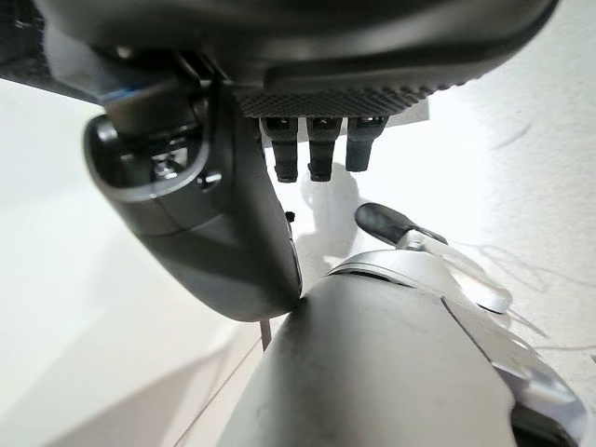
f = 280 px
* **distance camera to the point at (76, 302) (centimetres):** 28.7
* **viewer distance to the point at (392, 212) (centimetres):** 64.9
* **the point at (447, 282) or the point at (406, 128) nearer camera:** point at (447, 282)
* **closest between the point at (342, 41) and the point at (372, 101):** point at (342, 41)
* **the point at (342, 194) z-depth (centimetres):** 74.5
